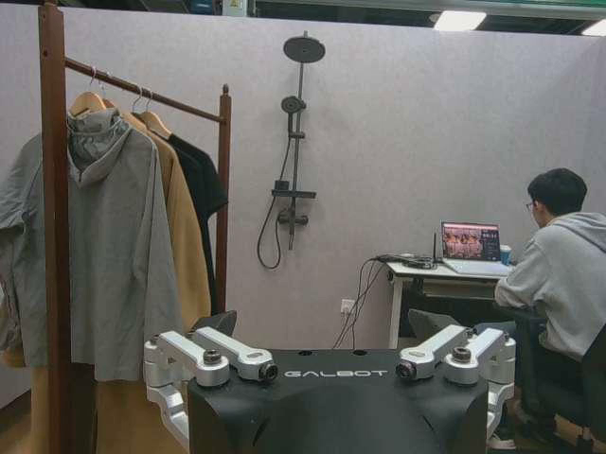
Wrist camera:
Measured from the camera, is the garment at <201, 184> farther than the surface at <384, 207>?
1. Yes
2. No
2
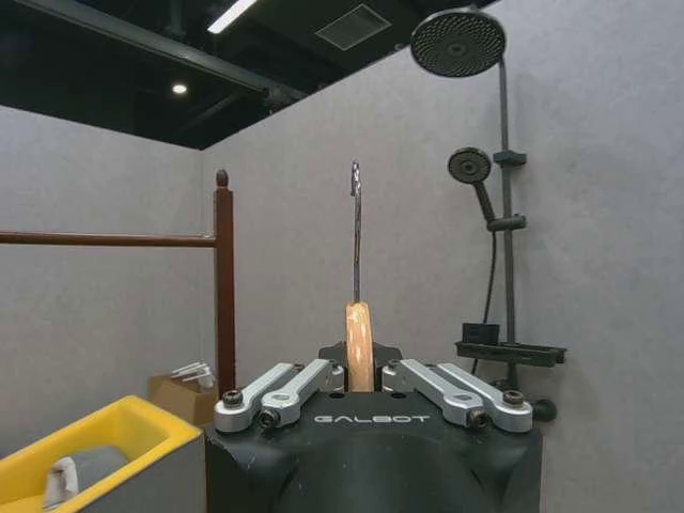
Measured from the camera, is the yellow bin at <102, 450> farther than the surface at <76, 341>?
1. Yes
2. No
2
